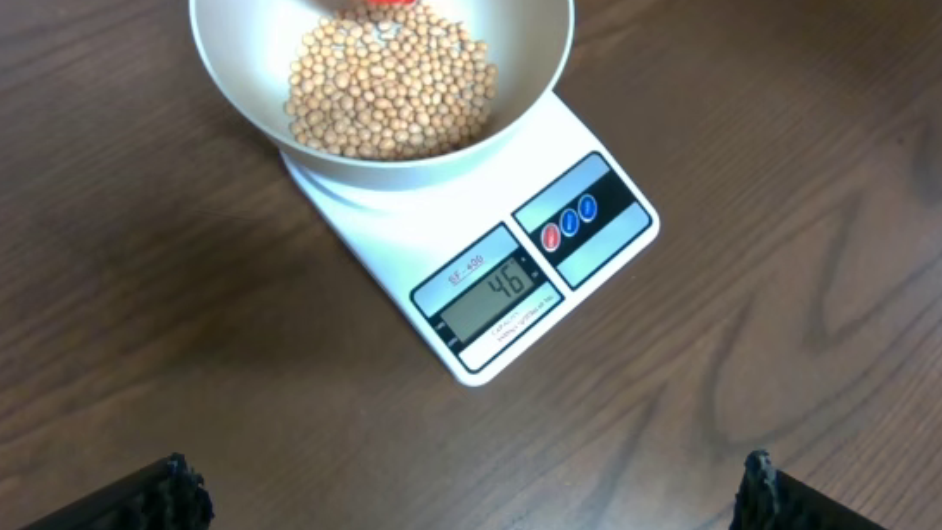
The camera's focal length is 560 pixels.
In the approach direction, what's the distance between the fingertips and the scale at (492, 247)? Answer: Estimated 21.5 cm.
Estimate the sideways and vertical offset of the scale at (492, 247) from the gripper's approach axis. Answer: It's 1.0 cm to the right and 3.7 cm down.
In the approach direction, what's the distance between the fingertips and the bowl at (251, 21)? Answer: Estimated 23.0 cm.
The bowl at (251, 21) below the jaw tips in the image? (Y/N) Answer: N.
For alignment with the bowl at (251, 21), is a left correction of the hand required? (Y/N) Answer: Y
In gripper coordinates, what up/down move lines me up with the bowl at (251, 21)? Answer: The up/down move of the end effector in its own frame that lines it up with the bowl at (251, 21) is 7.5 cm up.
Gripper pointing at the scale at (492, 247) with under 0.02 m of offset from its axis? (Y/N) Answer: N
